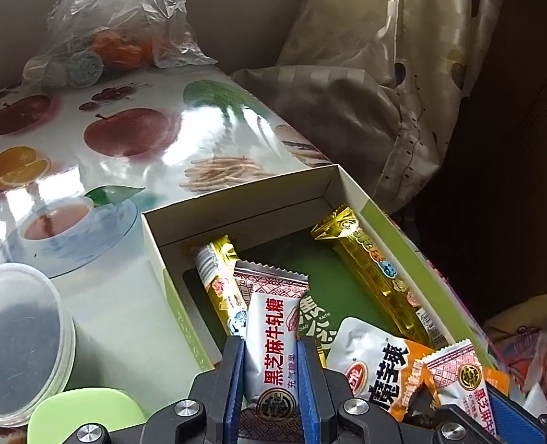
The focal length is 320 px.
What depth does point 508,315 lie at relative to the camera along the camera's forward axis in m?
0.685

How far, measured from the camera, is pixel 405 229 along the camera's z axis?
704 mm

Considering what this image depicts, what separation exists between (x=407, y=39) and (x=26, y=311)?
59.0 centimetres

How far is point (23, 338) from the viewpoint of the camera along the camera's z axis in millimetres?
88

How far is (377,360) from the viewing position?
6.36 inches

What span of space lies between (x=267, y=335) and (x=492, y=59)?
809 mm

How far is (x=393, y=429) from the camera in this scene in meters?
0.063

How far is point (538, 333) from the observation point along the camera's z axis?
1.969 feet

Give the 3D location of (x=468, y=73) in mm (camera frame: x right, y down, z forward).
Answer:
(358, -289, 470)

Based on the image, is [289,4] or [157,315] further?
[289,4]

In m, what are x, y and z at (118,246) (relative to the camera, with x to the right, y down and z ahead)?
(-0.101, 0.014, 0.192)

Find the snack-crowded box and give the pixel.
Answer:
[165,249]

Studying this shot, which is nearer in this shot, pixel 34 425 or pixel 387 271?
pixel 34 425

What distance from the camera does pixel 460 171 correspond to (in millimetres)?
755

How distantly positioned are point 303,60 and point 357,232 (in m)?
0.493

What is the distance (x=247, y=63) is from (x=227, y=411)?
0.647 m

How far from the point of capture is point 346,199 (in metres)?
0.240

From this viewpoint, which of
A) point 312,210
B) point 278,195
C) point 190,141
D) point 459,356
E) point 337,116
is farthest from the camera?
point 337,116

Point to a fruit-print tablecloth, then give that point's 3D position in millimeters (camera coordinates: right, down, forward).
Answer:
(61, 165), at (-179, -54, 228)
